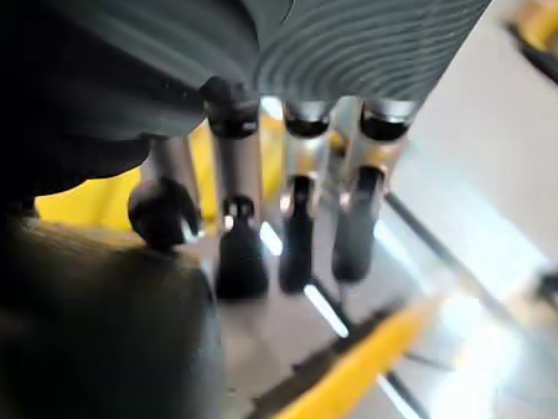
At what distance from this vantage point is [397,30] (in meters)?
0.08

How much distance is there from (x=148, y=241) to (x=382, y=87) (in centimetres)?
7.2

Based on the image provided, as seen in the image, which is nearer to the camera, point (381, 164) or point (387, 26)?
point (387, 26)

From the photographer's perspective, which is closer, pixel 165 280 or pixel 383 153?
pixel 165 280

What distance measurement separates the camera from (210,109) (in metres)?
0.10

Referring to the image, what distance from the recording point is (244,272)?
111 mm

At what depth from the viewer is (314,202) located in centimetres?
12.5

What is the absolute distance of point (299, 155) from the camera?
0.392 feet

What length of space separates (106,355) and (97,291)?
12mm

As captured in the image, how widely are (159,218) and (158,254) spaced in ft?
0.06

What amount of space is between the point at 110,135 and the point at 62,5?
2.3 centimetres

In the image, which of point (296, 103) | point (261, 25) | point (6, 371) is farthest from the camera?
point (296, 103)

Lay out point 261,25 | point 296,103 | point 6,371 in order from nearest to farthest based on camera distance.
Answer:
point 6,371, point 261,25, point 296,103

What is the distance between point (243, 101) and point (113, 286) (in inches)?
2.19

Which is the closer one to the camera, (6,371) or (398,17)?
(6,371)

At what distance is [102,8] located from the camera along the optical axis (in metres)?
0.05

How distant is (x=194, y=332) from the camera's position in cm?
6.3

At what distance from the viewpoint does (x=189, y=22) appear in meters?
0.06

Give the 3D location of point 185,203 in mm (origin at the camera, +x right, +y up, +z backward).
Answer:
(-28, 2, -109)

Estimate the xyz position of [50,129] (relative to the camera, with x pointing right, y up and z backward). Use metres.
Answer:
(-0.038, 0.013, -0.061)

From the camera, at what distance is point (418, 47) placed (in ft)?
0.27

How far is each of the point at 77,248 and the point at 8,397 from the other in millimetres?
31

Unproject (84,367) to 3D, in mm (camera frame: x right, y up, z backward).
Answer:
(-27, -22, -47)
